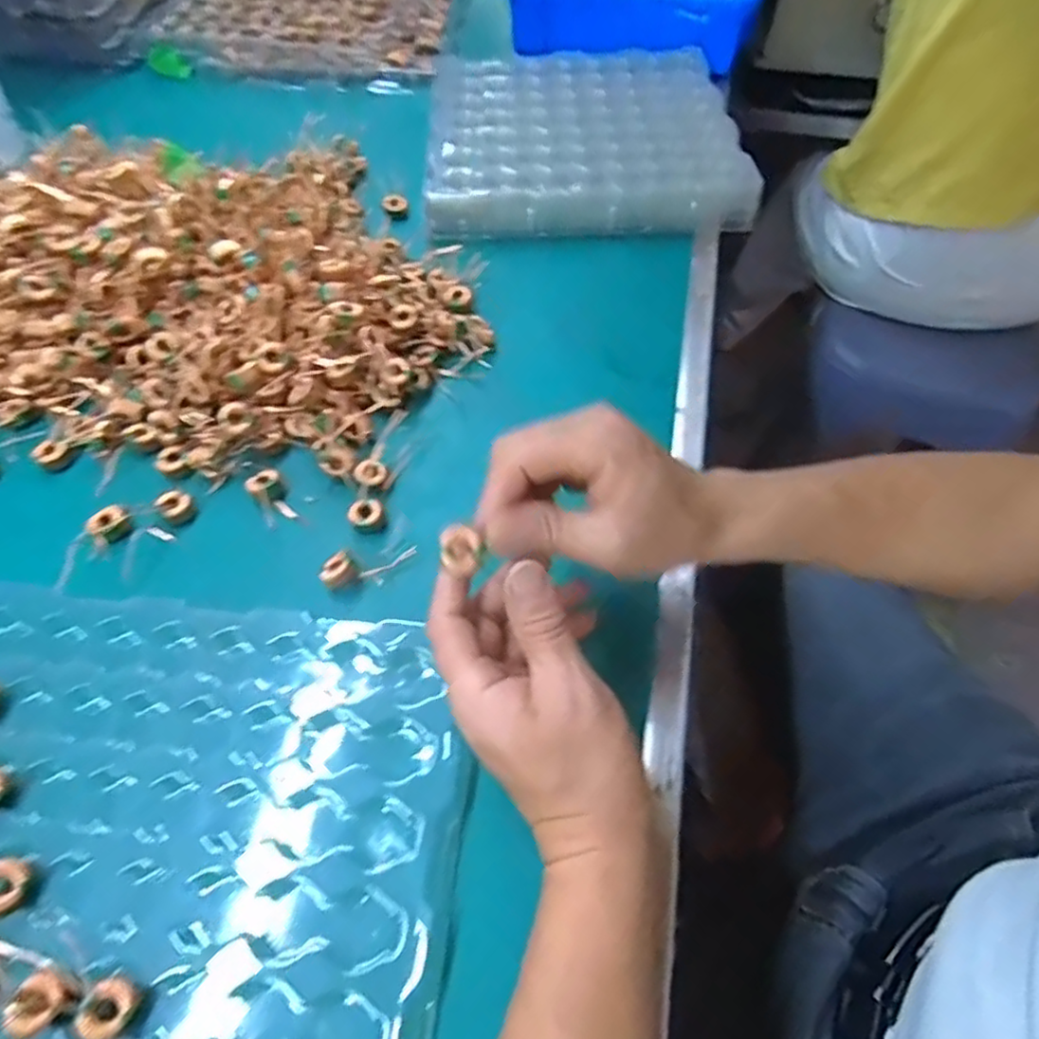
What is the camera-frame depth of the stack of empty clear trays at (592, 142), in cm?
63.8
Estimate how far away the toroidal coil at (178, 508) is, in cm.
41.1
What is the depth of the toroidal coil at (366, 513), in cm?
41.2
